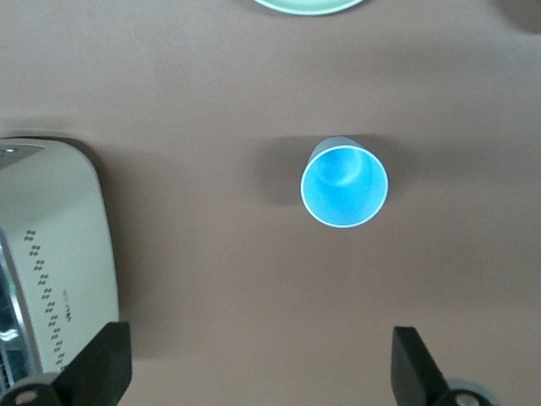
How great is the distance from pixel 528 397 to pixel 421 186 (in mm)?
331

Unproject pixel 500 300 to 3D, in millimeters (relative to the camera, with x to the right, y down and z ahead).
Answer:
(272, 115, 515)

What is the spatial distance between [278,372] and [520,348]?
302 mm

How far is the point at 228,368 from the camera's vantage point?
57.5 centimetres

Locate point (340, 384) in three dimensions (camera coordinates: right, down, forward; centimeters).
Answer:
(9.0, 23.3, 57.4)

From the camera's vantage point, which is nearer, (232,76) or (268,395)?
(232,76)

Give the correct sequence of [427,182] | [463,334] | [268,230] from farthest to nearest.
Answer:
[463,334]
[268,230]
[427,182]

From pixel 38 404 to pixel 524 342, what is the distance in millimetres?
576

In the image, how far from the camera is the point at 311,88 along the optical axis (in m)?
0.44

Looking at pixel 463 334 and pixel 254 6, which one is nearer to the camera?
pixel 254 6

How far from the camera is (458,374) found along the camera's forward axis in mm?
557

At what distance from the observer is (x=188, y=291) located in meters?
0.54

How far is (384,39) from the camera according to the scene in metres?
0.42

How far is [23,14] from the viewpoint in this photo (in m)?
0.43

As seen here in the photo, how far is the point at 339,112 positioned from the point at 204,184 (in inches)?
6.45

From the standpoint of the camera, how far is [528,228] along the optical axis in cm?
47.9

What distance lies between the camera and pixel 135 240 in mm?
516

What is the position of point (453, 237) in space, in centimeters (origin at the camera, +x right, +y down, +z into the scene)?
(20.5, 3.8, 49.0)

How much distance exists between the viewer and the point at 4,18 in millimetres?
434

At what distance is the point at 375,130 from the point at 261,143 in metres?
0.12

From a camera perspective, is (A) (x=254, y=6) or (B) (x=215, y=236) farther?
(B) (x=215, y=236)

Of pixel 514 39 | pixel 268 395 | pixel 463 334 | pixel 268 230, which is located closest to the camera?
pixel 514 39

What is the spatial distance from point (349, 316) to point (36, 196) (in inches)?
14.17
